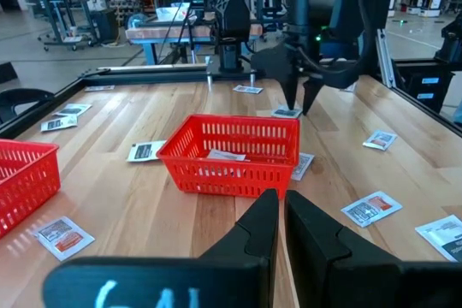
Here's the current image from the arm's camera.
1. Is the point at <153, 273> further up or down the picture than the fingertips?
Down
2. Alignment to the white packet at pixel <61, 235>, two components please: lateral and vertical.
Left by 21.3 centimeters, then down by 11.6 centimeters
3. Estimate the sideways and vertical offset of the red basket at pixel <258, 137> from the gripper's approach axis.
Left by 1.3 centimeters, then down by 5.3 centimeters
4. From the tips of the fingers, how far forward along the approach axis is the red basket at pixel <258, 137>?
28.2 centimeters
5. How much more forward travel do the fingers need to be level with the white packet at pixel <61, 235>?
13.8 centimeters
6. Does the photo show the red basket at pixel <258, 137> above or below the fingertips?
Above
